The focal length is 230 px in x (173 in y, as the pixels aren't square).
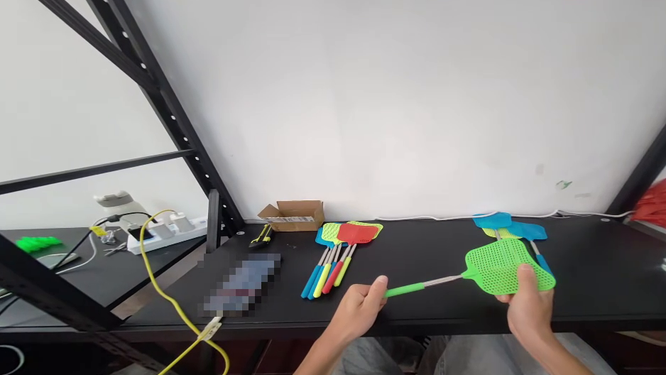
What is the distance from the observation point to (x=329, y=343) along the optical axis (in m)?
0.26

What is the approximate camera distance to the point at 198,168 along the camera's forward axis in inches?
27.09

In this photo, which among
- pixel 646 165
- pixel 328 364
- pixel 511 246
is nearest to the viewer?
pixel 328 364

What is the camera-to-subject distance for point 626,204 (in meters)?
0.47

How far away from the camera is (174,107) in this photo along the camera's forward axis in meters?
0.61

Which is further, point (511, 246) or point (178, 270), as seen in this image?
point (178, 270)

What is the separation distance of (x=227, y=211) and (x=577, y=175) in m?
1.01

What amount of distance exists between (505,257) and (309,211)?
0.53 meters

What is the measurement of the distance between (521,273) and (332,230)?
1.446 ft

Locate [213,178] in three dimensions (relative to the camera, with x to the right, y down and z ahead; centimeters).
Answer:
(-30.4, -2.6, 69.9)

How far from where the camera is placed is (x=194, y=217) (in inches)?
30.79

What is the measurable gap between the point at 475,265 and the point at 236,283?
0.48m

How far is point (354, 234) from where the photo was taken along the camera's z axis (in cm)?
57.8

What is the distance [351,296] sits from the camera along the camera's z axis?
0.30 m

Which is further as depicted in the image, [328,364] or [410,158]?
[410,158]

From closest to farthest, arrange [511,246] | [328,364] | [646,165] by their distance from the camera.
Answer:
1. [328,364]
2. [511,246]
3. [646,165]

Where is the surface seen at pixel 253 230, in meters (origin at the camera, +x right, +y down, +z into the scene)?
(-0.235, 0.179, 0.755)

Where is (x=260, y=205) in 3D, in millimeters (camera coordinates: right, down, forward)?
(-209, 76, 746)

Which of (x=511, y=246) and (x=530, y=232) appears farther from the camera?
(x=530, y=232)

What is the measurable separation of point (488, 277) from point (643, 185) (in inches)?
26.11

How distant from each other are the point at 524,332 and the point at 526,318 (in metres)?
0.02

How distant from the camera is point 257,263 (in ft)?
1.68

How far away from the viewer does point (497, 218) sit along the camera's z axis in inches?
21.56
